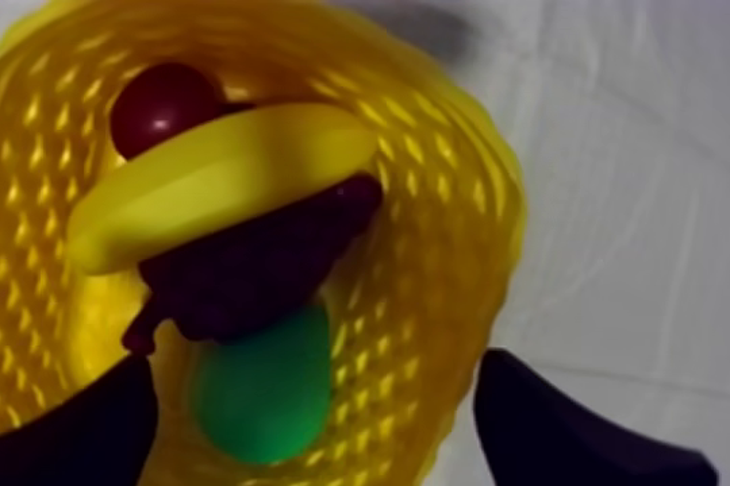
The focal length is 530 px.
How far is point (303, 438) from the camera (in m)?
0.22
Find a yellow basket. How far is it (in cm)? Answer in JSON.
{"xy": [435, 311], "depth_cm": 20.2}
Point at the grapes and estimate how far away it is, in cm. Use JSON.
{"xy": [252, 270], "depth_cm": 20.0}
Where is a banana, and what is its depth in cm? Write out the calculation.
Location: (227, 176)
Opposite edges: (193, 129), (232, 224)
Size in pixels = sqrt((232 - 193)^2 + (224 - 129)^2) = 103 px
Real size ≈ 3.7 cm
Distance = focal length * real size / size in pixels = 530 * 3.7 / 103 = 19.0 cm
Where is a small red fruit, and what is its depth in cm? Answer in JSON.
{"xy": [165, 105], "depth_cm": 18.5}
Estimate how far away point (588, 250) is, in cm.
28.5
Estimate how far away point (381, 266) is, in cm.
23.9
